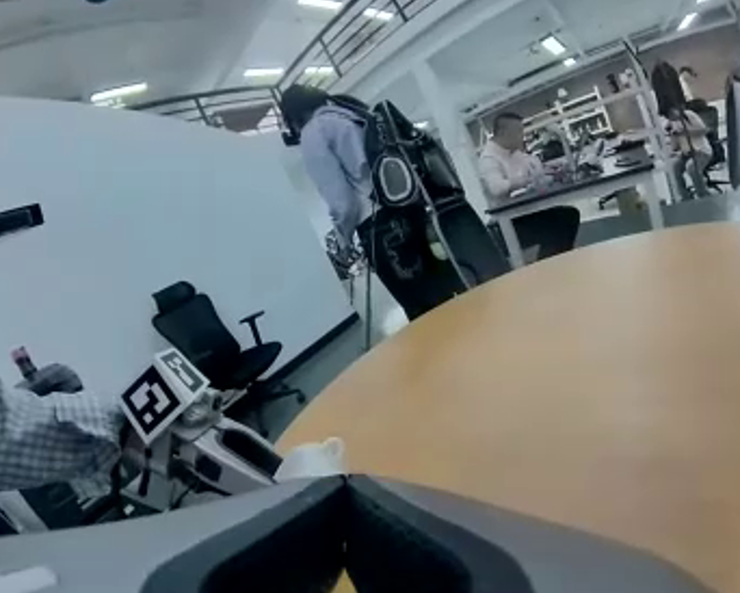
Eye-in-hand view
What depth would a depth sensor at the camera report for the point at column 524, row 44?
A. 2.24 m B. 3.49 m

B

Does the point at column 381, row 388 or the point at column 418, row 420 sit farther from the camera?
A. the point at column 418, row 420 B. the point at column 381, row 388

B

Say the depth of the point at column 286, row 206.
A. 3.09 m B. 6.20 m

A

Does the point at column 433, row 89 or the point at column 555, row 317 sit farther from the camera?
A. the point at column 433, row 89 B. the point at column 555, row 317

A

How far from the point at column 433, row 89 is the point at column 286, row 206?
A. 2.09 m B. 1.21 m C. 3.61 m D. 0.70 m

A

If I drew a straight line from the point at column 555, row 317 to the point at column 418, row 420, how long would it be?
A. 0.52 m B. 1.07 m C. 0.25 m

C

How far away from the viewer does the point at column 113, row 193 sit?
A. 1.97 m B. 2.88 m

A

